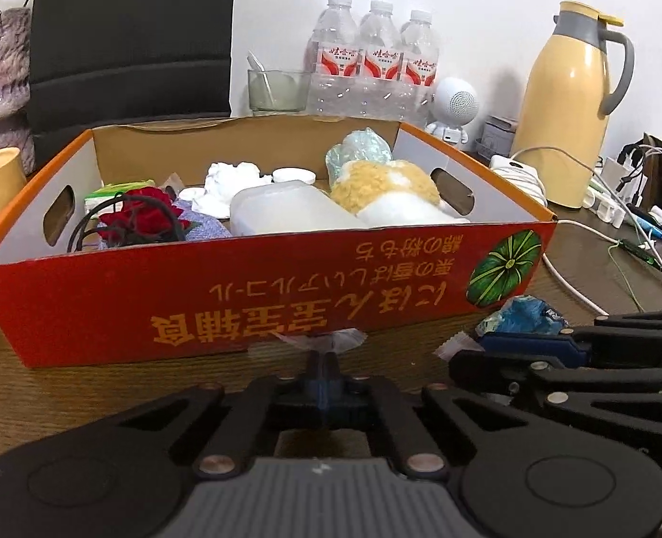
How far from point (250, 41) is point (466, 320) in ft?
1.460

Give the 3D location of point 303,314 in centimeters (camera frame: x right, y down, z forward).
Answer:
(-1.3, 2.1, 16.9)

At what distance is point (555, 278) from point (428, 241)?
0.192m

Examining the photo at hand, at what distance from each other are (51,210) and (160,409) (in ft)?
0.658

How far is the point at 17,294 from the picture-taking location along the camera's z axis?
0.357ft

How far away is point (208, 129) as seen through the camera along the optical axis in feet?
0.995

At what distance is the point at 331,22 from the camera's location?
15.49 inches

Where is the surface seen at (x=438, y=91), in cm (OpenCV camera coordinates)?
(16.4, -27.0, 47.7)

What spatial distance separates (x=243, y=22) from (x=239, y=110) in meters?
0.132

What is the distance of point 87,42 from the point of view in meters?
0.262

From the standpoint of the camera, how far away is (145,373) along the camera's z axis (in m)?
0.153

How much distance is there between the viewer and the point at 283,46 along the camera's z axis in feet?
1.408

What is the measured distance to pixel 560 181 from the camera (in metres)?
0.417

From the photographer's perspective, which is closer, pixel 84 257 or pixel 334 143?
pixel 84 257

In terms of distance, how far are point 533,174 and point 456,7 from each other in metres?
0.307

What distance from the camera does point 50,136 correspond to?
302 mm

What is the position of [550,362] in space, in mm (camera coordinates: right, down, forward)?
(89, 37, 121)

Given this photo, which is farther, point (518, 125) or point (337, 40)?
point (518, 125)

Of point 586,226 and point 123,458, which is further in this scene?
point 586,226

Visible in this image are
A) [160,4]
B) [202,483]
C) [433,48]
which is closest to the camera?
[202,483]

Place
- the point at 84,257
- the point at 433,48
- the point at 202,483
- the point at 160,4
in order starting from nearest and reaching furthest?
the point at 202,483 → the point at 84,257 → the point at 160,4 → the point at 433,48

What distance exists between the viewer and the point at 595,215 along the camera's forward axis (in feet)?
1.468

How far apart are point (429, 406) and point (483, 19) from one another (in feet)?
2.087
